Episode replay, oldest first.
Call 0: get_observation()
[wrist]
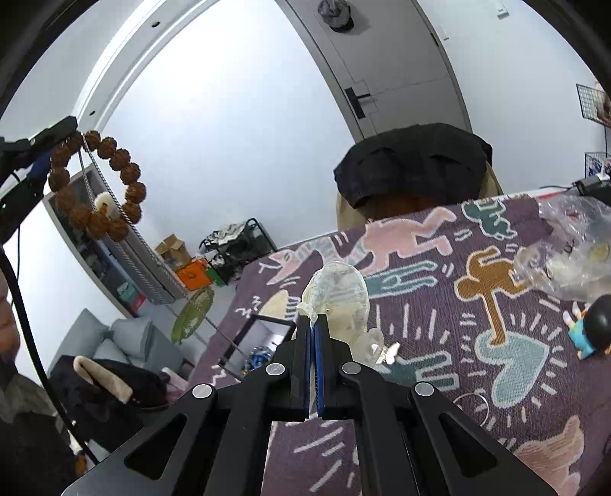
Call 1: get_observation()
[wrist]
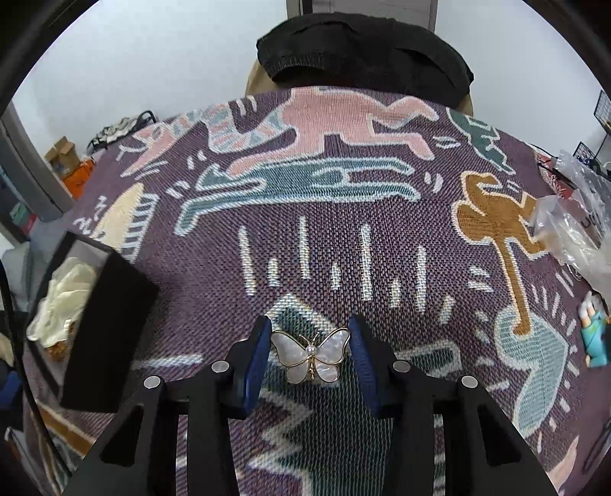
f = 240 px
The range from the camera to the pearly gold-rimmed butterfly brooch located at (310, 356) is 0.12 m.
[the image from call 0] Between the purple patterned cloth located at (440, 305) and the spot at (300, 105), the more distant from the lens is the spot at (300, 105).
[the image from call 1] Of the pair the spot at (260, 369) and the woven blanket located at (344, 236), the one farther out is the woven blanket located at (344, 236).
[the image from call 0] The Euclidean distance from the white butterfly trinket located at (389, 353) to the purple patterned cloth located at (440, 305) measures 0.11 m.
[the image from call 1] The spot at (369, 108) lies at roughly 0.24 m from the camera.
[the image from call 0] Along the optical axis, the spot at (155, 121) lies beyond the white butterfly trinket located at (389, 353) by 1.19 m.
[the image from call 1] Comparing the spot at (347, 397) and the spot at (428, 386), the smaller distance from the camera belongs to the spot at (428, 386).
